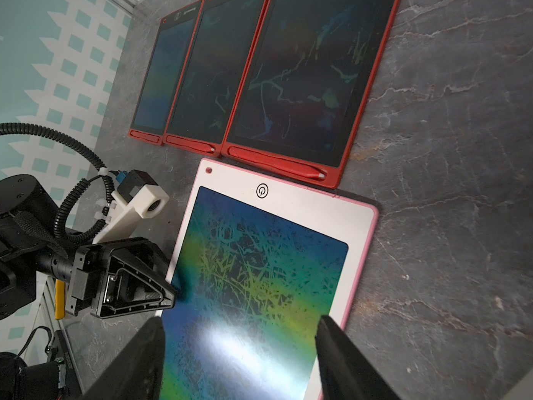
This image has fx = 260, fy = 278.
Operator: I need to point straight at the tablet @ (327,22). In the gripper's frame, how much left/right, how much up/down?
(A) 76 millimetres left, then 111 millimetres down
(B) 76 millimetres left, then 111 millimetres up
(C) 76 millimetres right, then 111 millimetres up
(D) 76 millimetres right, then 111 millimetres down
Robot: (C)
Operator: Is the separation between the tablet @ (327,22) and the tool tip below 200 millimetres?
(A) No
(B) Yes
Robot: (A)
